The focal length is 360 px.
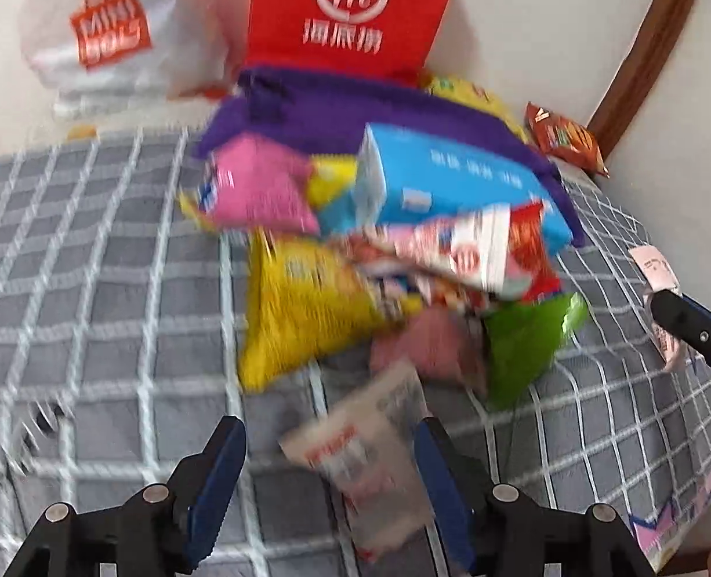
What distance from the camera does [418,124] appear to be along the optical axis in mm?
407

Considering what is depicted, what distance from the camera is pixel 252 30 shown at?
0.336 metres

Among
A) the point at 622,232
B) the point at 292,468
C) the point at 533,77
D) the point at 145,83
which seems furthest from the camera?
the point at 533,77

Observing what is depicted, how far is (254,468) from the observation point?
0.135 meters

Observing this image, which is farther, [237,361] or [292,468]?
[237,361]

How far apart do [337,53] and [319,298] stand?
0.380m

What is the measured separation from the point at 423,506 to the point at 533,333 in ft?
0.328

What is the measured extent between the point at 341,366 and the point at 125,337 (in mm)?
115

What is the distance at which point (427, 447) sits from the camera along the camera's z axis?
0.096 metres

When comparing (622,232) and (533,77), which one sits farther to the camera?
(533,77)

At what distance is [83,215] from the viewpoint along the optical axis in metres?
0.202

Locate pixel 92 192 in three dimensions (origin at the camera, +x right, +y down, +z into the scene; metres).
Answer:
(-0.202, -0.083, 0.217)

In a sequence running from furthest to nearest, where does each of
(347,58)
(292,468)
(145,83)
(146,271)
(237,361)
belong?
(347,58)
(145,83)
(146,271)
(237,361)
(292,468)

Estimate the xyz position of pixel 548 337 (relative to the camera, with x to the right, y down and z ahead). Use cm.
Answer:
(9.7, 2.2, 15.9)

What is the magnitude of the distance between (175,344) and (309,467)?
0.090 m

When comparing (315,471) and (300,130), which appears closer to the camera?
(315,471)

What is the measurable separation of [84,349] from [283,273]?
0.117m

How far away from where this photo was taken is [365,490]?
13.0 cm

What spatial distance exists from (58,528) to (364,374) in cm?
15.0

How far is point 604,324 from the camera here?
0.269 metres

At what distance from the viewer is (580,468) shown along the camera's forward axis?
0.571 feet

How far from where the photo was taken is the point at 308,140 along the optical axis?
0.258m

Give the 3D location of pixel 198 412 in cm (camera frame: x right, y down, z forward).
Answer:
(-7.1, 5.5, 14.3)
